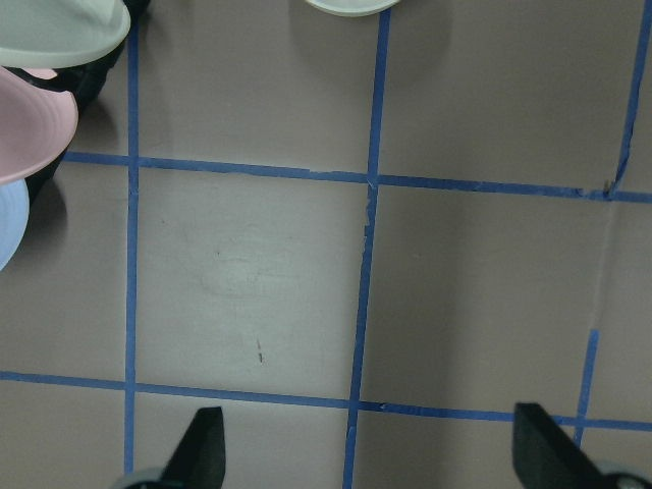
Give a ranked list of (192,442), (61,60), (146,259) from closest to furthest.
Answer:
(192,442) < (61,60) < (146,259)

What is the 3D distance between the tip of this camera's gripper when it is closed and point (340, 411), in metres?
0.365

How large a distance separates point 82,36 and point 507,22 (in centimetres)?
38.2

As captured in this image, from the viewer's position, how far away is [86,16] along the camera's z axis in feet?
1.387

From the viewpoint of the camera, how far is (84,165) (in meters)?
0.475

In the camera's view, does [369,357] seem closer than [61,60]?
No

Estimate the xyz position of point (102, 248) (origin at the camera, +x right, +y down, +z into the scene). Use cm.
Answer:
(-23.3, 0.2, 48.6)

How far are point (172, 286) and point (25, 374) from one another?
0.630ft

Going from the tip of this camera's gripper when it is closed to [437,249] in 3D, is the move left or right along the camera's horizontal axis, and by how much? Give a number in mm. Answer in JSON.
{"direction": "right", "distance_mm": 98}

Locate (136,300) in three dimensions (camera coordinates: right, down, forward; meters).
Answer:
(-0.201, 0.056, 0.493)

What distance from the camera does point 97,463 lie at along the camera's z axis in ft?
1.707

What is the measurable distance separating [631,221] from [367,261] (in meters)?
0.265

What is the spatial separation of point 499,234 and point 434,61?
18.1 centimetres

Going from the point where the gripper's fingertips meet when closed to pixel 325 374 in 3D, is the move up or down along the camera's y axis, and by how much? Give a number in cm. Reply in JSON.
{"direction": "down", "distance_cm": 7.8}

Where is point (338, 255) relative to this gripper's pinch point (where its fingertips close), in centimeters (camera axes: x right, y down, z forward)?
(-0.2, -4.9, 32.2)

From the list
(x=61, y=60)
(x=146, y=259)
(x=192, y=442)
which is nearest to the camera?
(x=192, y=442)

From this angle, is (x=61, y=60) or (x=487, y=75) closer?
(x=61, y=60)

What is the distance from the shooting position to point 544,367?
1.621 feet

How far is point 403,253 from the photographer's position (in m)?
0.480

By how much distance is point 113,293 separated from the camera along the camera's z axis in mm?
493

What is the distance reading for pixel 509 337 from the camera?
1.608 ft

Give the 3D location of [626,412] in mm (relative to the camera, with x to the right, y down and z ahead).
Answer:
(316, 176, 500)

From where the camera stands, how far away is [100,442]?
1.696ft

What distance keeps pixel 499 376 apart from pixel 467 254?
13.6 centimetres

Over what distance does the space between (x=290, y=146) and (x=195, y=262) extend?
154mm

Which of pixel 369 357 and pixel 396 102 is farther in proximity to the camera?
pixel 369 357

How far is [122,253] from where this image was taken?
1.596 feet
